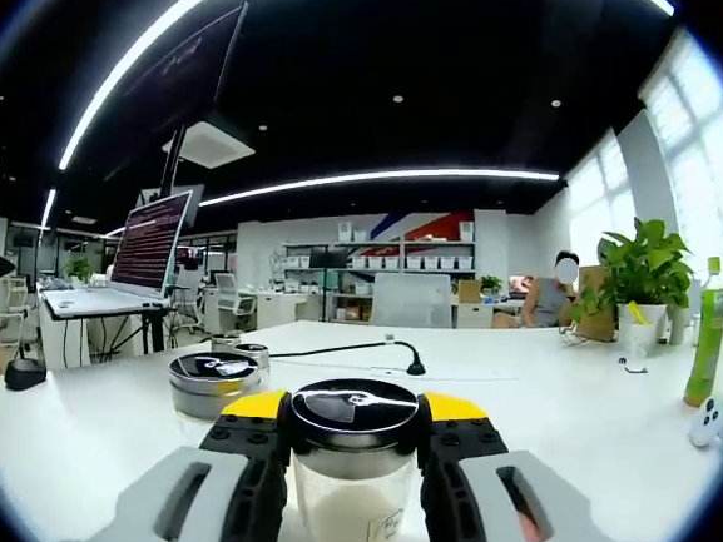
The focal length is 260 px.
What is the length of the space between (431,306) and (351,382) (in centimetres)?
139.0

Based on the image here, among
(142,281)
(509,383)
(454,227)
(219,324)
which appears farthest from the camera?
(454,227)

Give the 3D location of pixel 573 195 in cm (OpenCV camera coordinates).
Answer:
(323.8, -116.3, 295.2)

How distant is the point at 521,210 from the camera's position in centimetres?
468.7

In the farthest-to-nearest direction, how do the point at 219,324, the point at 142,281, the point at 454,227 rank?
the point at 454,227 → the point at 219,324 → the point at 142,281

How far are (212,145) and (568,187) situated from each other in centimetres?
513.1

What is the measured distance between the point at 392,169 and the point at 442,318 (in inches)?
113.38

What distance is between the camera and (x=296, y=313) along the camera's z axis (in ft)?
12.174

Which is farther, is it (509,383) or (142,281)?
(142,281)

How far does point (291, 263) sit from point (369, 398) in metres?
5.482

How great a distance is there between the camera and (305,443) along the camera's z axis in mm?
80

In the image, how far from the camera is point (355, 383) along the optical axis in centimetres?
11.6

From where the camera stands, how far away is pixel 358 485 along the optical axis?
7.7cm

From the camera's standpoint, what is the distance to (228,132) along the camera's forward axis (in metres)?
2.417

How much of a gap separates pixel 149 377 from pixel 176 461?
1.400 ft

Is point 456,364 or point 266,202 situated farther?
point 266,202

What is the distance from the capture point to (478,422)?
0.236 ft

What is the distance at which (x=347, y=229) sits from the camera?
5473mm

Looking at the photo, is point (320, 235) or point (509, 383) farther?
point (320, 235)

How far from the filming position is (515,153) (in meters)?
2.943

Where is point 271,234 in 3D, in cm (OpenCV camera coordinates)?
(-197.1, -80.2, 552.2)

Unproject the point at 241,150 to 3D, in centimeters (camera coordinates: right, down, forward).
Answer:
(-150.1, -152.2, 283.0)

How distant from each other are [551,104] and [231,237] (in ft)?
20.480
